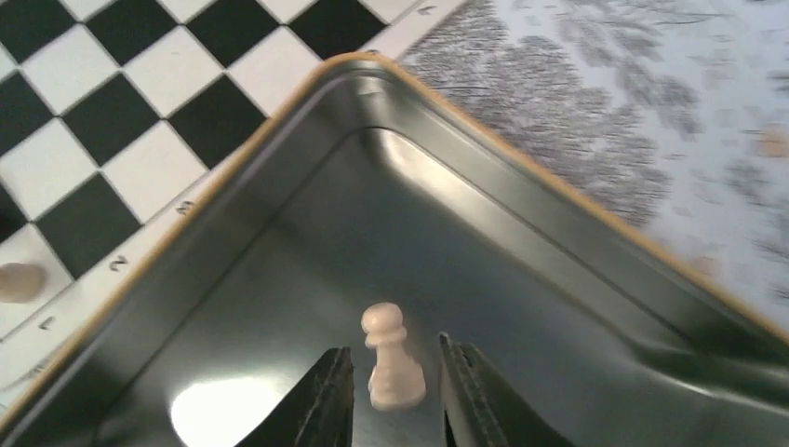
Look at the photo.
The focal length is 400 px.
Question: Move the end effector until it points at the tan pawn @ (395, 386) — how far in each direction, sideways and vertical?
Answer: 3 mm to the left, 51 mm down.

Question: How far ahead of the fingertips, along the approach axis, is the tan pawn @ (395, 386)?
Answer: Approx. 42 mm.

